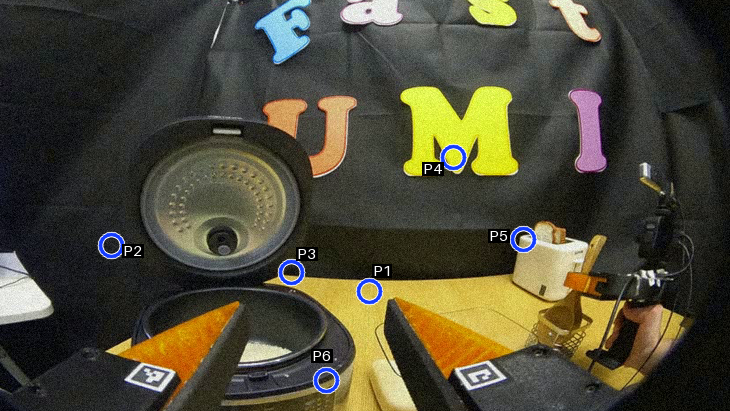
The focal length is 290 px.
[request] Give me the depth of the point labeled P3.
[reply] 80.6 cm
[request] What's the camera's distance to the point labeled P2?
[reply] 58.6 cm
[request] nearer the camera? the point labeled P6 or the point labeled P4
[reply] The point labeled P6
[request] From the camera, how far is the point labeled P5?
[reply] 66.8 cm
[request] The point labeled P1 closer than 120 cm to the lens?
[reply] Yes
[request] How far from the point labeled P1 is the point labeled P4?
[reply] 44.4 cm
